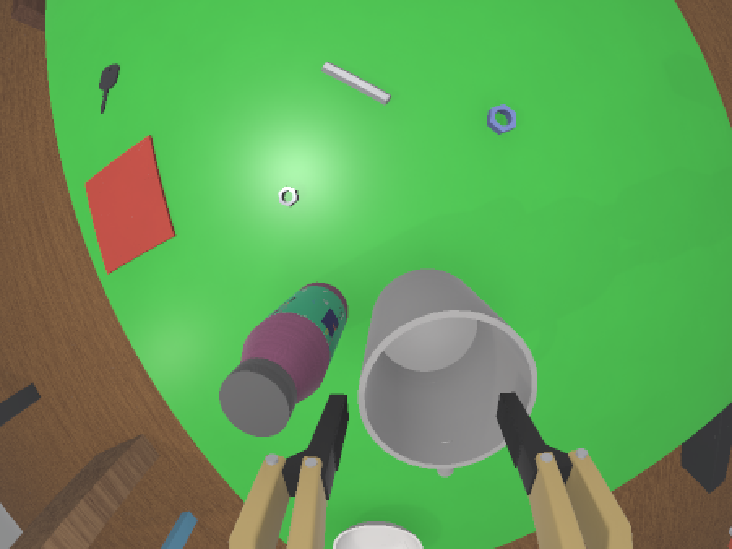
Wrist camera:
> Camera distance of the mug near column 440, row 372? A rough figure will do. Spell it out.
ten inches
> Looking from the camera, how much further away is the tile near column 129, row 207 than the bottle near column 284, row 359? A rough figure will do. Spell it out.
four inches
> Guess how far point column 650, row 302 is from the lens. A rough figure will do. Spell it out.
nine inches
